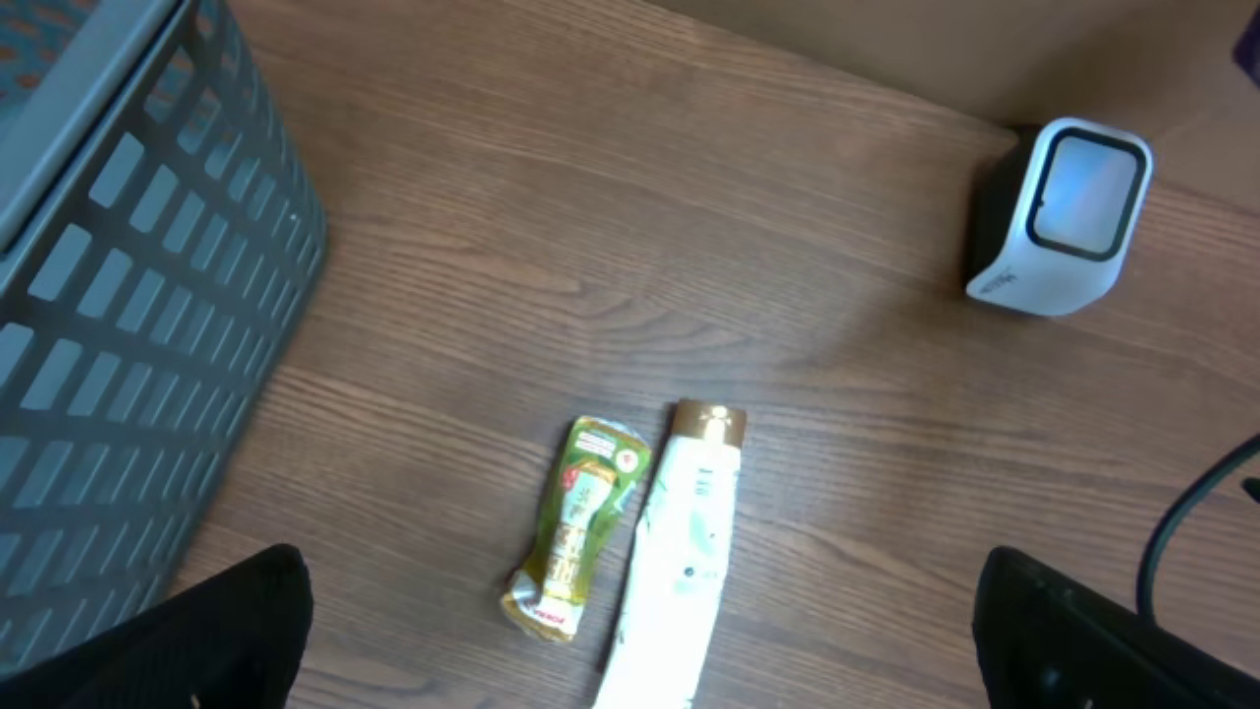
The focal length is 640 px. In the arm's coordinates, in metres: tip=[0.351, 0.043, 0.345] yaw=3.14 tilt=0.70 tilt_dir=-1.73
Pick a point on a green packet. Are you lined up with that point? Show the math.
Green packet: pixel (605, 459)
Where the gripper would land if it went straight down: (561, 528)
Gap right in the image ≈ 0.026 m
Gap up in the image ≈ 0.041 m
Image right, in the arm's axes = (cos(yaw), sin(yaw)) = (cos(3.14), sin(3.14)) = (-1.000, 0.002)
Image up, in the arm's axes = (-sin(yaw), cos(yaw)) = (-0.002, -1.000)
Move = gap right * image right + gap up * image up = 0.026 * (-1.000, 0.002) + 0.041 * (-0.002, -1.000) = (-0.026, -0.041) m
Goal = tip + move = (0.351, 0.043) + (-0.026, -0.041) = (0.325, 0.002) m
Length of the move = sqrt((-0.026)^2 + (-0.041)^2) = 0.049 m
Lined up (within 0.02 m)? 0.049 >= 0.02, so no
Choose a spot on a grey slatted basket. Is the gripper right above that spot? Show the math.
Grey slatted basket: pixel (164, 245)
Where the gripper would land if it went straight down: (561, 528)
Gap right in the image ≈ -0.169 m
Gap up in the image ≈ 0.113 m
Image right, in the arm's axes = (cos(yaw), sin(yaw)) = (cos(3.14), sin(3.14)) = (-1.000, 0.002)
Image up, in the arm's axes = (-sin(yaw), cos(yaw)) = (-0.002, -1.000)
Move = gap right * image right + gap up * image up = -0.169 * (-1.000, 0.002) + 0.113 * (-0.002, -1.000) = (0.169, -0.113) m
Goal = tip + move = (0.351, 0.043) + (0.169, -0.113) = (0.520, -0.070) m
Length of the move = sqrt(0.169^2 + (-0.113)^2) = 0.203 m
Lined up (within 0.02 m)? 0.203 >= 0.02, so no
